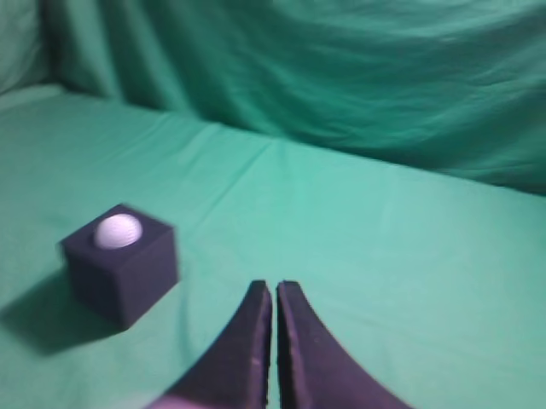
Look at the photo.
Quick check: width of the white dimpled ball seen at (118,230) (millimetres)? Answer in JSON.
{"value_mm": 46}
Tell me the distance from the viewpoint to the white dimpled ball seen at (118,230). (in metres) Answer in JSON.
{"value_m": 0.415}
